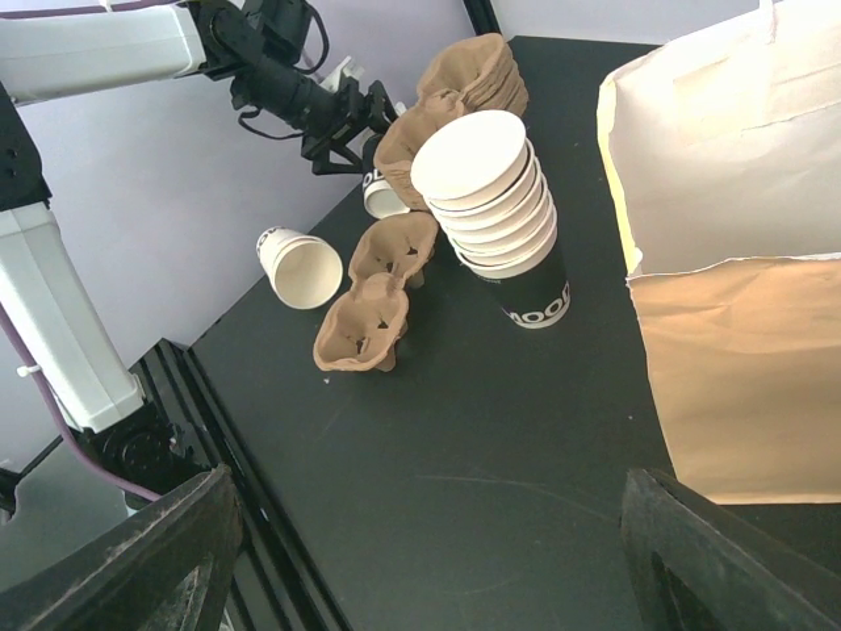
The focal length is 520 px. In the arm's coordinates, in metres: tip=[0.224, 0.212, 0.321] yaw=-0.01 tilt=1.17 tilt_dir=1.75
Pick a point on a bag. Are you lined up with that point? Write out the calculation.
Bag: at (719, 125)
Going straight down, the gripper lands: below the image
Gap right in the image ≈ 0.111 m
Gap up in the image ≈ 0.188 m
Image right, in the arm's axes = (cos(yaw), sin(yaw)) = (cos(-0.01), sin(-0.01)) = (1.000, -0.010)
Image up, in the arm's axes = (-sin(yaw), cos(yaw)) = (0.010, 1.000)
Move = gap right × image right + gap up × image up = 0.111 × (1.000, -0.010) + 0.188 × (0.010, 1.000) = (0.113, 0.187) m
Goal = tip + move = (0.224, 0.212) + (0.113, 0.187) = (0.337, 0.399) m
Length of the move = √(0.113² + 0.187²) = 0.218 m
Lined up (within 0.02 m)? 0.218 ≥ 0.02, so no
